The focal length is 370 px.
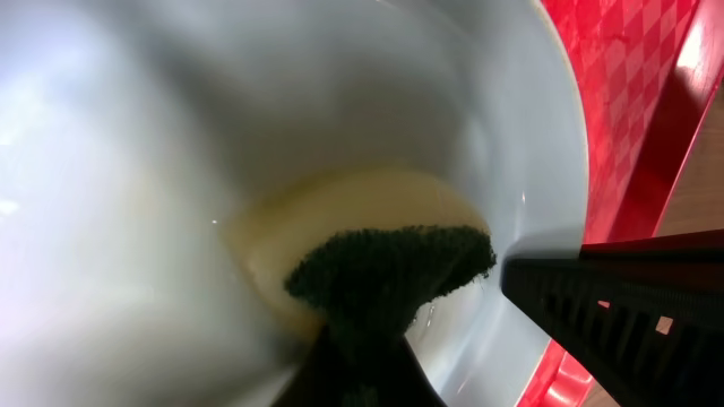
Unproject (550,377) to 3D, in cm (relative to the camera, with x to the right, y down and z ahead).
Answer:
(10.8, 10.0, 21.0)

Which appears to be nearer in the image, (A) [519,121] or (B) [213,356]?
(B) [213,356]

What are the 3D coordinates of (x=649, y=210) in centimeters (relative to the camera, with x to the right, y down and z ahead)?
(14.1, 0.3, 17.8)

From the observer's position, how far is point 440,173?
9.9 centimetres

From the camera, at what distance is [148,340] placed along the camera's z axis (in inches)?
2.68

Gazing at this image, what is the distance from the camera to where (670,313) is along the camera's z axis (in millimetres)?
91

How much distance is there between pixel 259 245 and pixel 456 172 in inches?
2.24

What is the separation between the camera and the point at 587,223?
169mm

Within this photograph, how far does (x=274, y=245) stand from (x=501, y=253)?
8.2 cm

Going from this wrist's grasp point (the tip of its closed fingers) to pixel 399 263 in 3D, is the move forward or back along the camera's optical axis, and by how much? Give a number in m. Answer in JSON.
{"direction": "back", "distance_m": 0.021}

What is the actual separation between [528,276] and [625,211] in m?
0.100

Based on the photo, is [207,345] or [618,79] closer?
[207,345]

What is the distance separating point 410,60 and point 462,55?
0.59 inches

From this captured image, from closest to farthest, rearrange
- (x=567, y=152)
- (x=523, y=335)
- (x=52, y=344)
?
(x=52, y=344), (x=567, y=152), (x=523, y=335)

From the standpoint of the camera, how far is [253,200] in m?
0.073

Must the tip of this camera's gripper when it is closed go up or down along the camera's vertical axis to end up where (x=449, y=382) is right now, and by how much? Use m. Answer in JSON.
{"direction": "down", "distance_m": 0.029}

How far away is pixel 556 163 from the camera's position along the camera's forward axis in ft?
0.366

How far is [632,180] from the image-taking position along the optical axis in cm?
17.8

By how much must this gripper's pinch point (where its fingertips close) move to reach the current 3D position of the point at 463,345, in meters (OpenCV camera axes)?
(0.036, 0.016, 0.033)

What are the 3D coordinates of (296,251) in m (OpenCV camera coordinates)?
(-0.013, 0.009, 0.074)

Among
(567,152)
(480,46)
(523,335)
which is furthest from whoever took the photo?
(523,335)

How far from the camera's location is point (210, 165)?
6.6 centimetres

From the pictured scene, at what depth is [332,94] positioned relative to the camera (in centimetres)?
7.4

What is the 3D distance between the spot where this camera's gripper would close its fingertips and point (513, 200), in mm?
63

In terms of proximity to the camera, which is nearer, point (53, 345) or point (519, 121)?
point (53, 345)

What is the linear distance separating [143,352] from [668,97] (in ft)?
0.724

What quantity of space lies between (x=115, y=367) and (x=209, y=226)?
0.101ft
